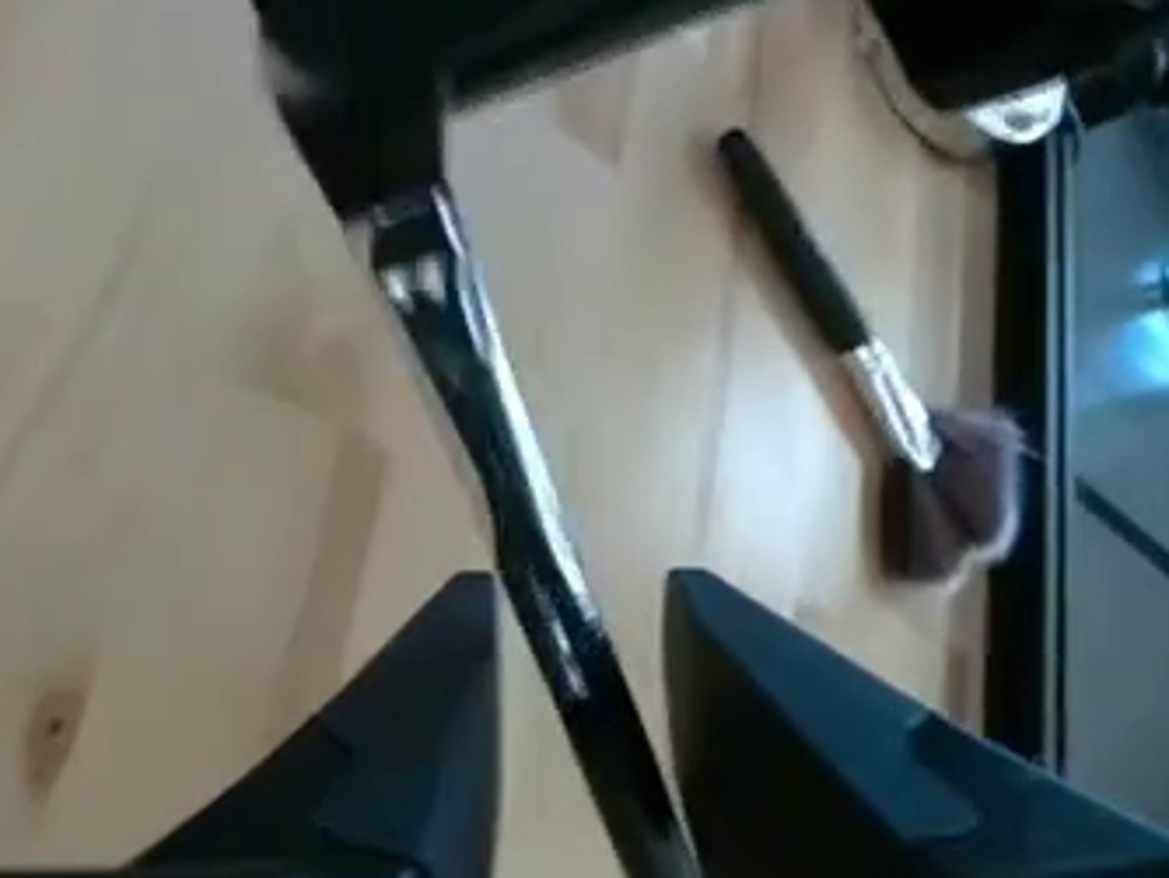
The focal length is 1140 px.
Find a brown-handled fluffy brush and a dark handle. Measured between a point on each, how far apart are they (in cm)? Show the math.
Brown-handled fluffy brush: pixel (957, 449), depth ≈ 34.5 cm
Dark handle: pixel (768, 211), depth ≈ 31.6 cm
Offset in the image plane ≈ 9.3 cm
Depth offset = 34.5 - 31.6 = 2.9 cm
Total distance = √(offset in the image plane² + depth offset²) = √(9.3² + 2.9²) = 9.7 cm
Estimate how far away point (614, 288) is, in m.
0.278
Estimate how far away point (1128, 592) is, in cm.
245.2
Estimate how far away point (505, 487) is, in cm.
8.1
